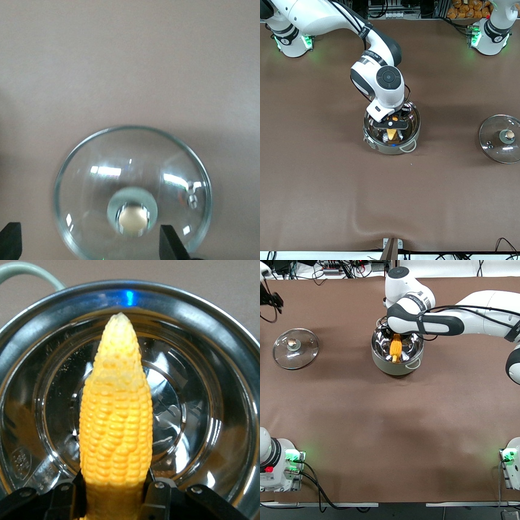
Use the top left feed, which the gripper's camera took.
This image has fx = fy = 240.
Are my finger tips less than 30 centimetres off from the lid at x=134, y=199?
yes
